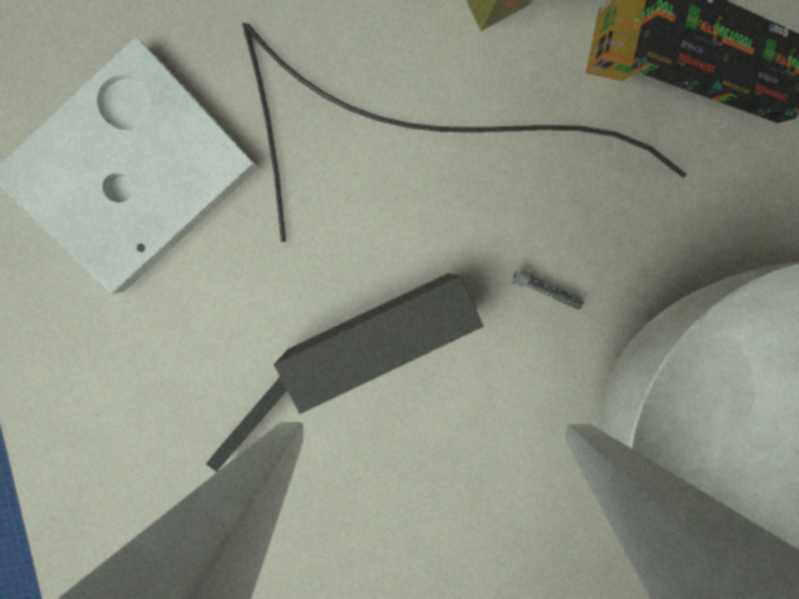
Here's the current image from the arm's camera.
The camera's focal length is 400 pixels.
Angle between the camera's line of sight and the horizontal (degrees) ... 83 degrees
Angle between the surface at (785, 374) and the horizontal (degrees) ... 50 degrees
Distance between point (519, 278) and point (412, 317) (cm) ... 9.6 cm
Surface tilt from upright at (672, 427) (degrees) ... 90 degrees
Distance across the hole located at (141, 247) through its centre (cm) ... 0.6 cm
